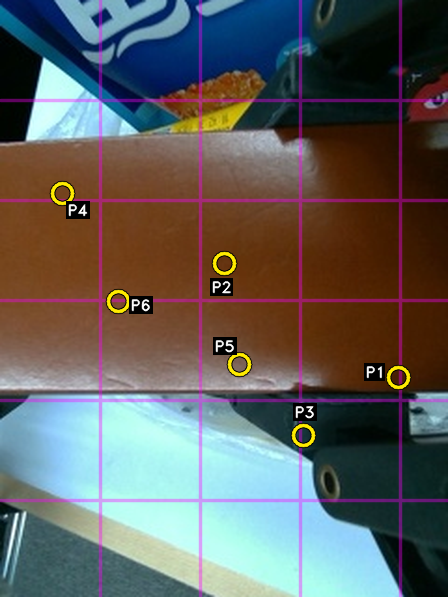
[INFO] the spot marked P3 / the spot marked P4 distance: 0.06 metres
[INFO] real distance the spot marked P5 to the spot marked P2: 0.02 metres
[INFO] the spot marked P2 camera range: 0.08 metres
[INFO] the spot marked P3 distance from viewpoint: 0.07 metres
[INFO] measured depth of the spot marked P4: 0.08 metres
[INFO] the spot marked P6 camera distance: 0.08 metres
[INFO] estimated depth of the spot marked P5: 0.08 metres
